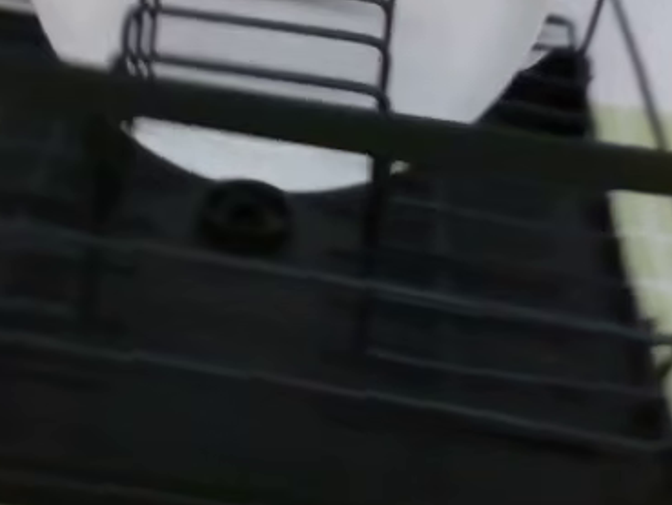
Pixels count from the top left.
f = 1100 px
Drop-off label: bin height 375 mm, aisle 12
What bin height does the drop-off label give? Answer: The label gives a bin height of 375 mm.
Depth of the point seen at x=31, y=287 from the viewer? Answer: 38.5 centimeters.
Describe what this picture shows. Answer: A blurry close-up shows a dark wire rack over a black surface, with a large white rounded object behind the wires and a pale green area at the right.
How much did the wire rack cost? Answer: The photo can't show what the rack cost, so I can't tell.
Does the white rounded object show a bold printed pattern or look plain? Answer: The white rounded object looks plain, with no bold printed pattern.
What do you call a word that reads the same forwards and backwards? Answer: It is called a palindrome.
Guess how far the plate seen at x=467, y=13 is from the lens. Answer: 40.2 centimeters.
